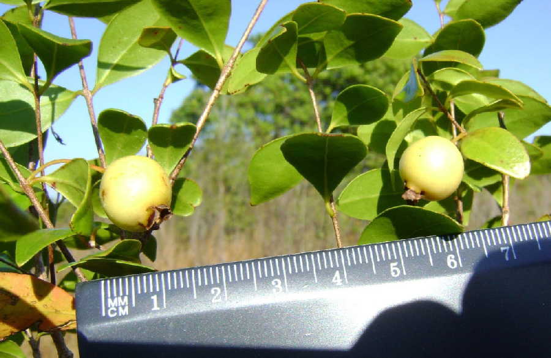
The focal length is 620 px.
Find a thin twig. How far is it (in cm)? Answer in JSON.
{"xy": [88, 101], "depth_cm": 12.7}
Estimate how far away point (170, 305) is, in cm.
10.8
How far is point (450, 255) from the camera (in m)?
0.115
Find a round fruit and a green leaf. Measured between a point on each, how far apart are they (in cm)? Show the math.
Round fruit: pixel (135, 193), depth ≈ 10.2 cm
Green leaf: pixel (407, 224), depth ≈ 10.8 cm
Difference across the image ≈ 4.6 cm
Depth difference = 10.8 - 10.2 = 0.6 cm
Distance = sqrt(difference across the image^2 + depth difference^2) = sqrt(4.6^2 + 0.6^2) = 4.6 cm
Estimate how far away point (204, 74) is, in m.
0.130
